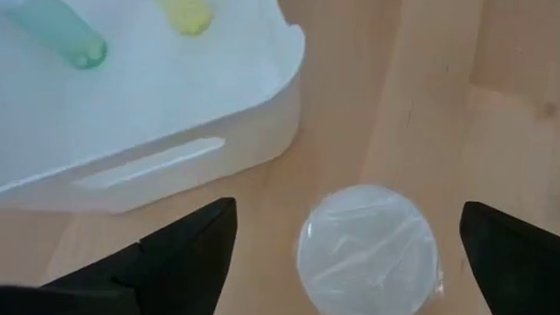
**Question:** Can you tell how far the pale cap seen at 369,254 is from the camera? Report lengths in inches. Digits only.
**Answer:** 4.6

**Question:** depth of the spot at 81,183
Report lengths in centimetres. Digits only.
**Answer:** 13.5

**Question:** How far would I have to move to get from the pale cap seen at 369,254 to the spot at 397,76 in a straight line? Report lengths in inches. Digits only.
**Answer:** 4.8

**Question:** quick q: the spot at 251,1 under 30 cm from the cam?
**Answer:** yes

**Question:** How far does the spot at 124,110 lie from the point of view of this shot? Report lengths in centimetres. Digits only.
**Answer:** 21.4

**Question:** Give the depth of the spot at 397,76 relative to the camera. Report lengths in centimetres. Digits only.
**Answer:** 20.3

